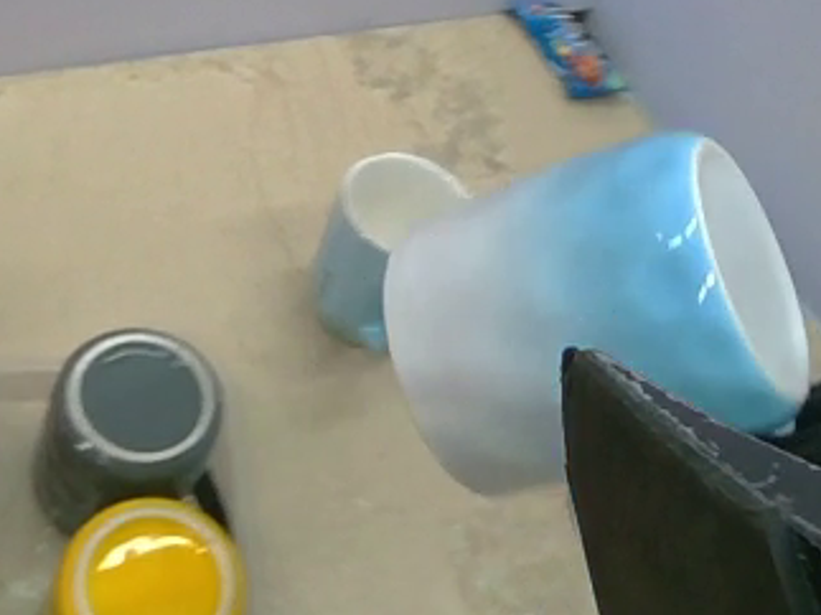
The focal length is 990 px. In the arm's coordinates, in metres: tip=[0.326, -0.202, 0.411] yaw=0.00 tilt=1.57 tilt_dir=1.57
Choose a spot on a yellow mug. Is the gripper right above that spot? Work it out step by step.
Yellow mug: at (146, 603)
Where the gripper would land: below the image
Offset right in the image ≈ 0.012 m
Offset up in the image ≈ 0.077 m
Image right, in the arm's axes = (cos(yaw), sin(yaw)) = (cos(0.00), sin(0.00)) = (1.000, 0.000)
Image up, in the arm's axes = (-sin(yaw), cos(yaw)) = (0.000, 1.000)
Move = offset right × image right + offset up × image up = 0.012 × (1.000, 0.000) + 0.077 × (0.000, 1.000) = (0.012, 0.077) m
Target = tip + move = (0.326, -0.202) + (0.012, 0.077) = (0.338, -0.125) m
Length of the move = √(0.012² + 0.077²) = 0.078 m
Lined up (within 0.02 m)? 0.078 ≥ 0.02, so no
